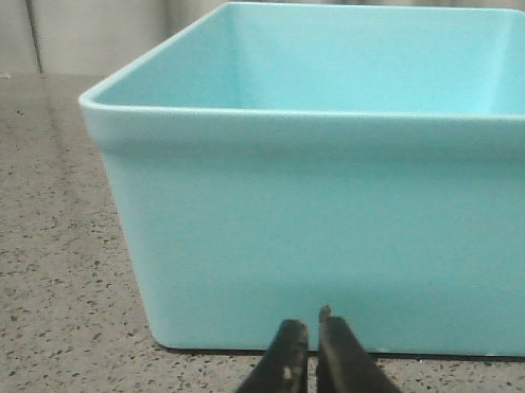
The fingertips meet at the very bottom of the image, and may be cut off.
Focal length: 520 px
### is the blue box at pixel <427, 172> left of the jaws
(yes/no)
no

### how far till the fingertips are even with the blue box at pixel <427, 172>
About 2.5 in.

